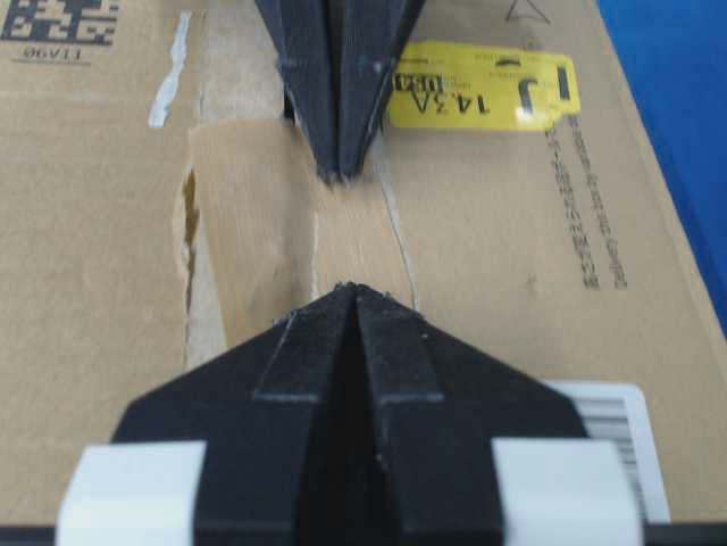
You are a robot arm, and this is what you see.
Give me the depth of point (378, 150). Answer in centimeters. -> 19.5 cm
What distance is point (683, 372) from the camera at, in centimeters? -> 17.6 cm
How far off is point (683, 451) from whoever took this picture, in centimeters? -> 16.5 cm
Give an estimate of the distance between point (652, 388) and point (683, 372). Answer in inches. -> 0.4 in
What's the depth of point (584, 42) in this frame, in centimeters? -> 23.0 cm
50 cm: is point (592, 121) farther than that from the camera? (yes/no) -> no
